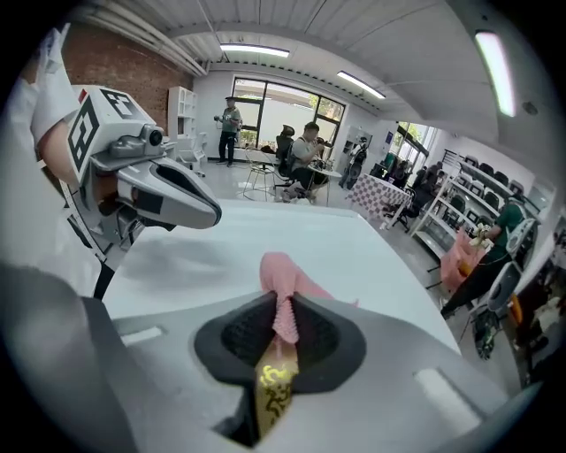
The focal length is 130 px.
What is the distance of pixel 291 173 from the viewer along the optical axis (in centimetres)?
222.9

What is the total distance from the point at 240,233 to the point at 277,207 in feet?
0.489

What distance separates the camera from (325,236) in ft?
1.049

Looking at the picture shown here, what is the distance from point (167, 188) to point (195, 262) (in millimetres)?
142

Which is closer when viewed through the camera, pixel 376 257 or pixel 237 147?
pixel 376 257

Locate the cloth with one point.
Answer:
(281, 271)

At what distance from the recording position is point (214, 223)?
128 mm

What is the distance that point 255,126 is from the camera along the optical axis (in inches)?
139.24

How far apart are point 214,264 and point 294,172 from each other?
2219 mm

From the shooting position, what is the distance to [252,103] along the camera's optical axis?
3105mm

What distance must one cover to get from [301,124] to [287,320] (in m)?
4.851

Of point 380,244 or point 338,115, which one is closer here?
point 380,244

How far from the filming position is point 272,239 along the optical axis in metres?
0.276

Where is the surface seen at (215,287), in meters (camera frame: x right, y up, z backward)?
(-0.099, -0.090, -0.172)

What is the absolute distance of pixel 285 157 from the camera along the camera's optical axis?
2.255 meters

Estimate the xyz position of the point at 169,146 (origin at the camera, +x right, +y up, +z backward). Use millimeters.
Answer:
(-1997, 1381, -1700)

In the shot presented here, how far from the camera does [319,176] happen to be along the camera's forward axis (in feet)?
6.828

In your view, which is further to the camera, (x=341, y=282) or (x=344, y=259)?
(x=344, y=259)
